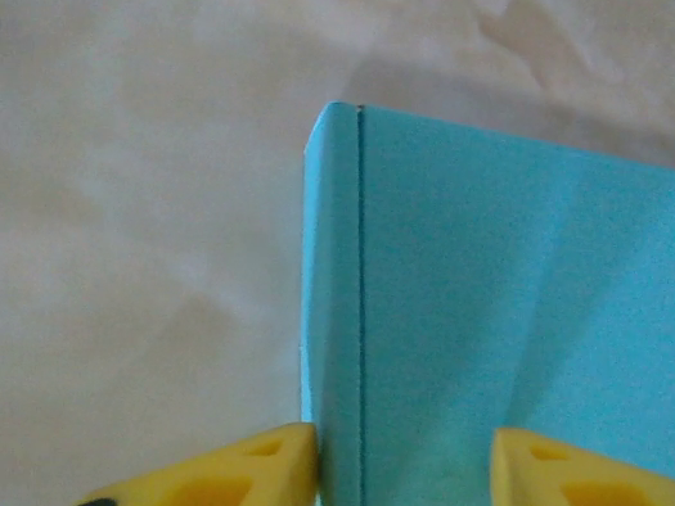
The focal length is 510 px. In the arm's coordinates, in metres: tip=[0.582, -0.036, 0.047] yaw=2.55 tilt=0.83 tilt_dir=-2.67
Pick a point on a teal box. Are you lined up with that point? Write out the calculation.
Teal box: at (624, 308)
Spot straight below the gripper: (407, 451)
Offset right in the picture ≈ 0.045 m
Offset up in the picture ≈ 0.028 m
Picture right, in the arm's axes = (cos(yaw), sin(yaw)) = (cos(2.55), sin(2.55)) = (-0.830, 0.558)
Picture up, in the arm's axes = (-sin(yaw), cos(yaw)) = (-0.558, -0.830)
Move = offset right * picture right + offset up * picture up = 0.045 * (-0.830, 0.558) + 0.028 * (-0.558, -0.830) = (-0.053, 0.002) m
Goal = tip + move = (0.582, -0.036) + (-0.053, 0.002) = (0.529, -0.034) m
Length of the move = sqrt((-0.053)^2 + 0.002^2) = 0.053 m
Lined up (within 0.02 m)? 0.053 >= 0.02, so no
